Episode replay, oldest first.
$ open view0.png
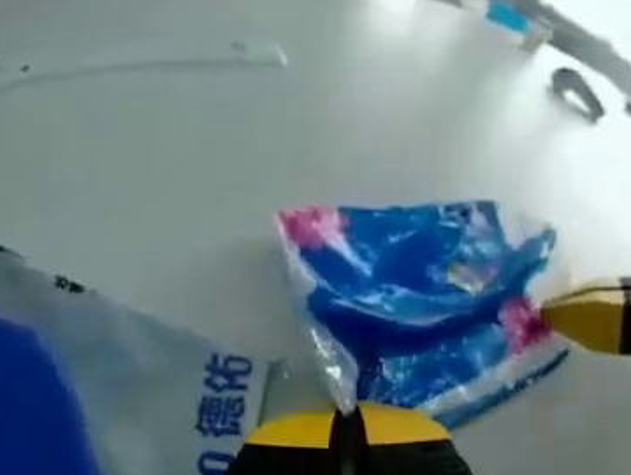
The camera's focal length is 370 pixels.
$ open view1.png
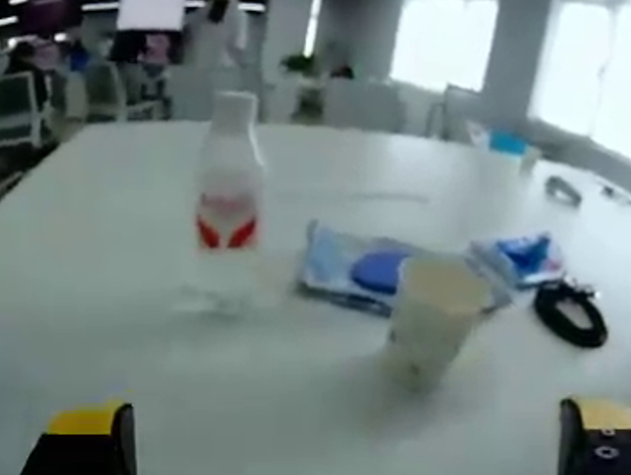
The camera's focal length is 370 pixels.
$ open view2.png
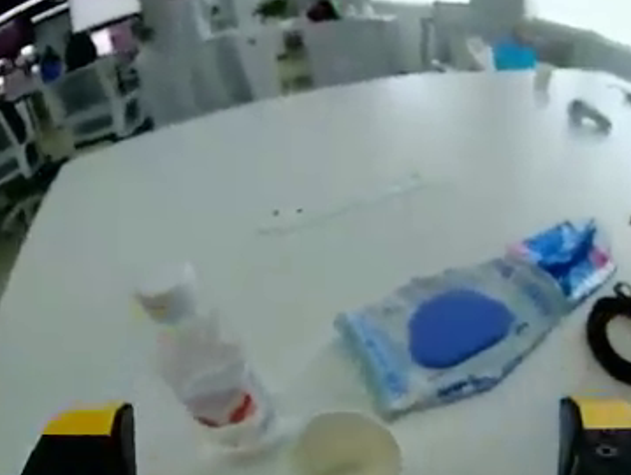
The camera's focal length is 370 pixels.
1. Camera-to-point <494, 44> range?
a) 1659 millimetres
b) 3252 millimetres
a
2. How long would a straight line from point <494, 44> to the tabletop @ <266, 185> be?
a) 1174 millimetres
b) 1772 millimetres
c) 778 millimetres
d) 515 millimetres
b
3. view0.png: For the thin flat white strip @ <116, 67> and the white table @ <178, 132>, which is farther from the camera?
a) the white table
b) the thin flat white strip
b
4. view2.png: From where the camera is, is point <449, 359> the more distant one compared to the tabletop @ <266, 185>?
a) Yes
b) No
b
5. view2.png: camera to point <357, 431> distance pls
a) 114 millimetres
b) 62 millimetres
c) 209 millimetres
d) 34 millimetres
c
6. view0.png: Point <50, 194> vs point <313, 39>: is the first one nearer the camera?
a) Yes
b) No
a
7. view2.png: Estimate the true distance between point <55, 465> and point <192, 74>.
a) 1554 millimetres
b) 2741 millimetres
a
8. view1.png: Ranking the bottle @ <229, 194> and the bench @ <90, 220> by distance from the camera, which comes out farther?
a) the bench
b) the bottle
a
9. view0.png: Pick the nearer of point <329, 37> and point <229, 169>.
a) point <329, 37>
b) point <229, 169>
b
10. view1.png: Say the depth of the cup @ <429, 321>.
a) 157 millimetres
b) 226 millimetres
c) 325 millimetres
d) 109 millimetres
b
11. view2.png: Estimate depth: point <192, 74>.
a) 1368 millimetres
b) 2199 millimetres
a
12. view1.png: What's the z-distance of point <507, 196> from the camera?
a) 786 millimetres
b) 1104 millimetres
a
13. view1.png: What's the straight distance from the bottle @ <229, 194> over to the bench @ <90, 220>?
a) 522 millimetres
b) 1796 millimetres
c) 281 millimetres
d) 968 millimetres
c
